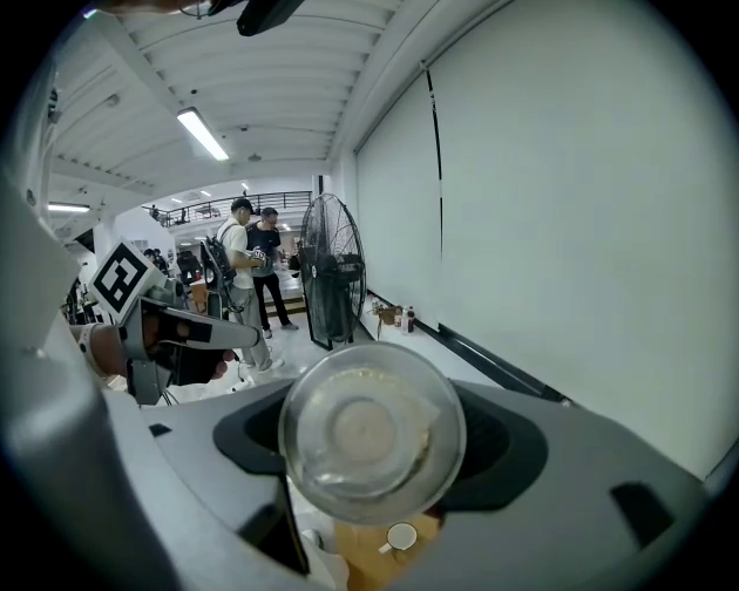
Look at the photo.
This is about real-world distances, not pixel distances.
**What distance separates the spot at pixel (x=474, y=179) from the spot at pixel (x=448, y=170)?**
Approx. 22 cm

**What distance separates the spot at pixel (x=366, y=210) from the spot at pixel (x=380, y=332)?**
Approx. 158 cm

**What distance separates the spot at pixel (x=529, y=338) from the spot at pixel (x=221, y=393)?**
Approx. 227 cm

